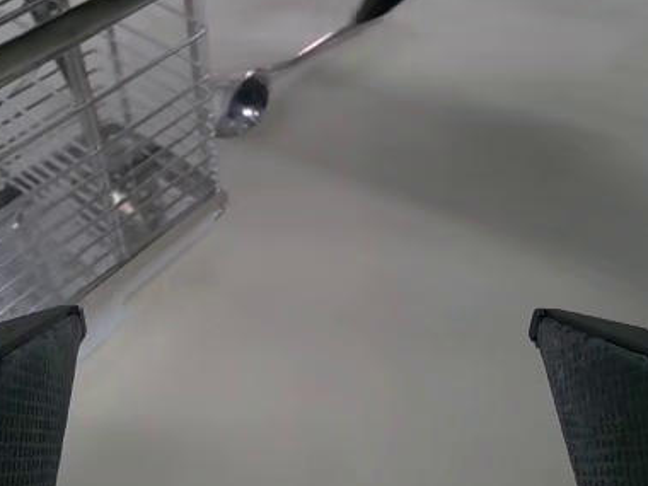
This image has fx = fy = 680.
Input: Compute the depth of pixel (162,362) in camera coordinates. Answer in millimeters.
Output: 273
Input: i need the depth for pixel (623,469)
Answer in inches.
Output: 3.2
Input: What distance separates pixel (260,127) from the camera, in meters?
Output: 0.372
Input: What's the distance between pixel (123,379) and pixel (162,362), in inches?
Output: 0.7
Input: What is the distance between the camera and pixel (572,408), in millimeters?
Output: 96
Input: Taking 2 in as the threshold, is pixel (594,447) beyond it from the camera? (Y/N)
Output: Y.
